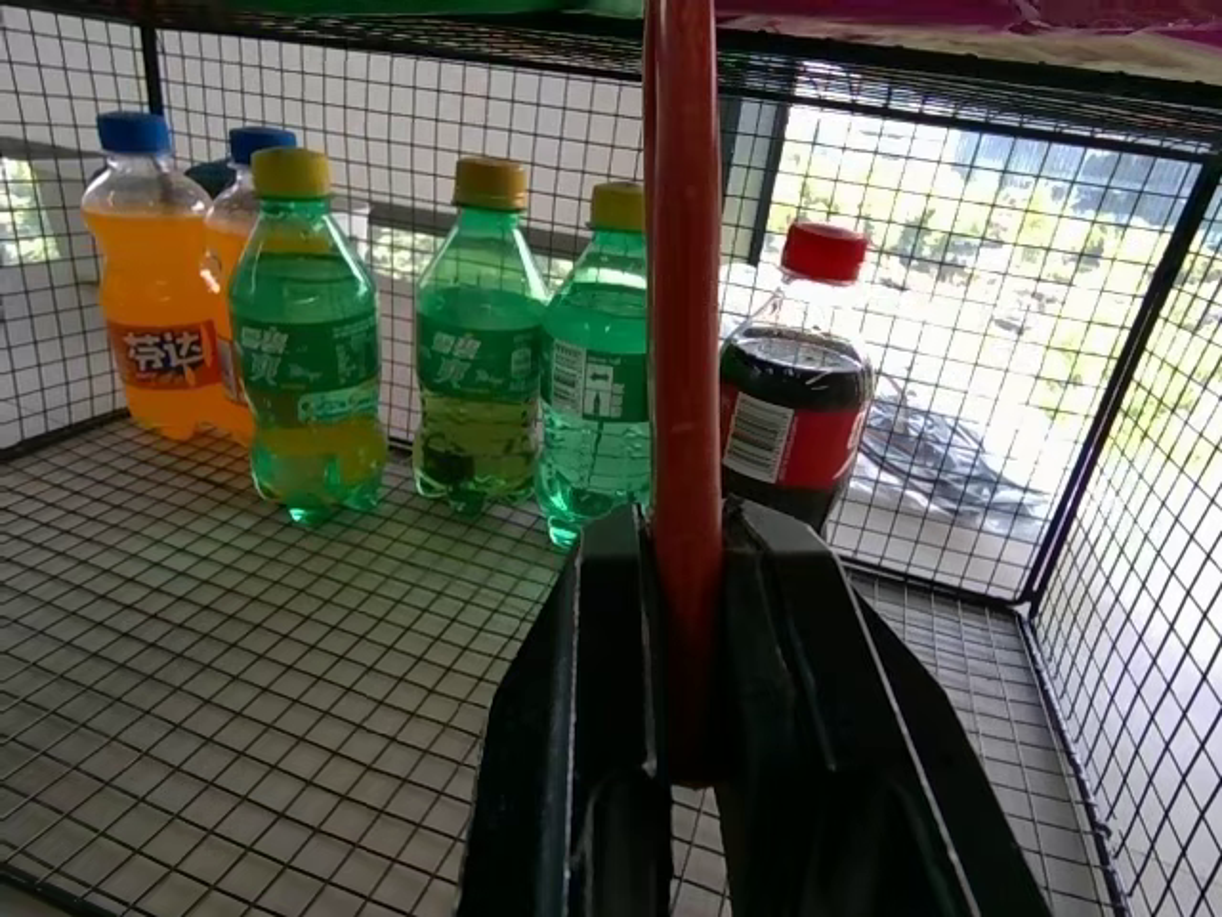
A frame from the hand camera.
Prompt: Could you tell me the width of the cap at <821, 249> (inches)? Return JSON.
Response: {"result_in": 0.8}

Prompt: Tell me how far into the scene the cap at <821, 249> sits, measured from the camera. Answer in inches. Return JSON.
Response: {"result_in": 10.4}

